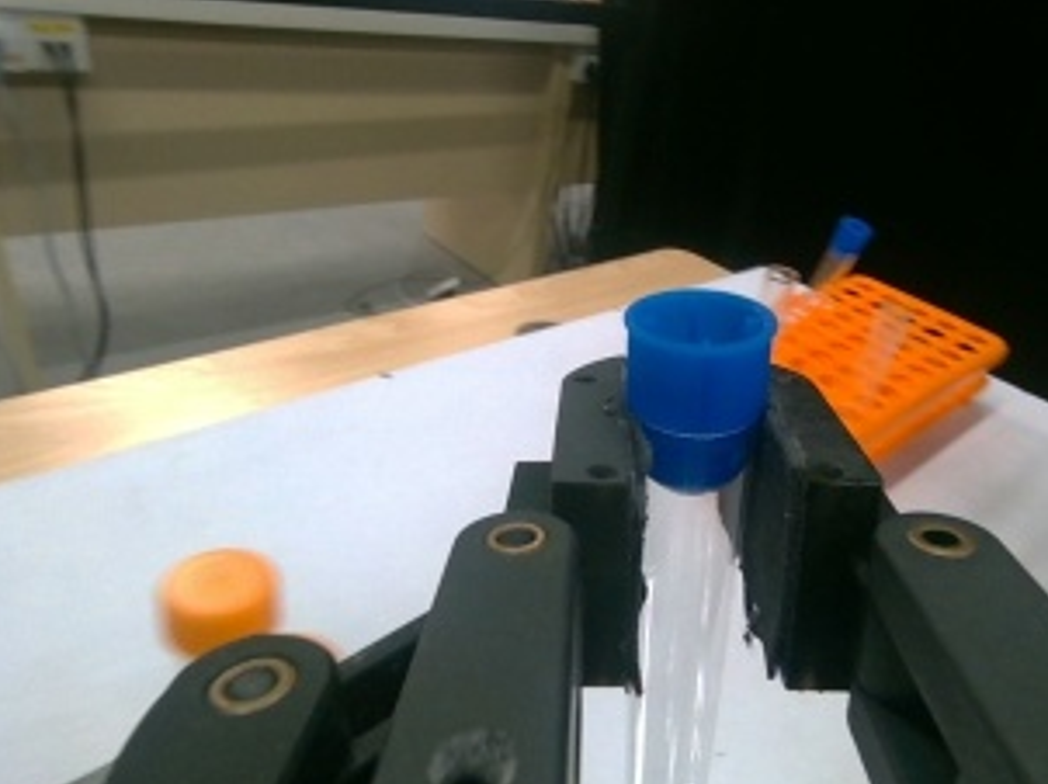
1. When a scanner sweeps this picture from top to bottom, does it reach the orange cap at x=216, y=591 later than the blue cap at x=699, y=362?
yes
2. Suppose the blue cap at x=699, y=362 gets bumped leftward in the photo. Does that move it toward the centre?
yes
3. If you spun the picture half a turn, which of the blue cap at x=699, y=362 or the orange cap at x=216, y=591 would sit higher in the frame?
the orange cap
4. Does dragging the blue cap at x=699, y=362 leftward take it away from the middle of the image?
no
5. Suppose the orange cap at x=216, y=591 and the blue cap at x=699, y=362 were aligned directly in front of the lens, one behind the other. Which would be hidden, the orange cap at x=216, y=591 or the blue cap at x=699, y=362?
the orange cap
